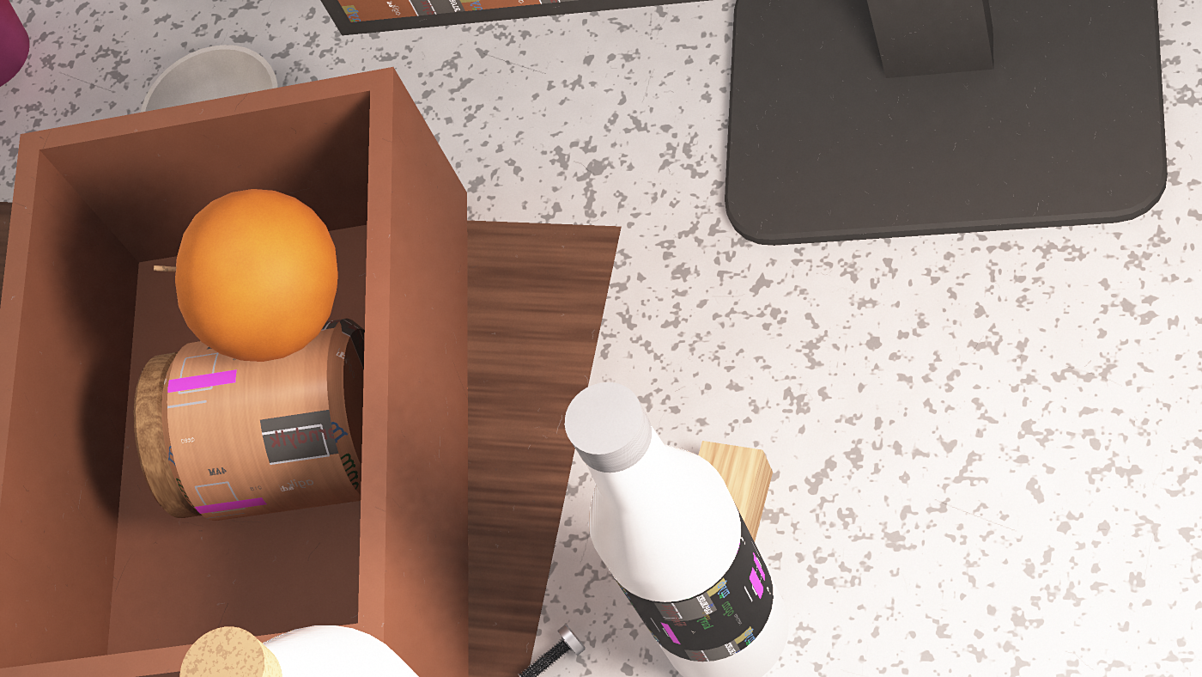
the bottle located at (x=676, y=542) z-depth (cm): 87.1
the jar located at (x=253, y=428) z-depth (cm): 102.9
the bolt located at (x=555, y=652) z-depth (cm): 102.0
the surface at (x=475, y=318) z-depth (cm): 112.9
the surface at (x=596, y=577) z-depth (cm): 104.4
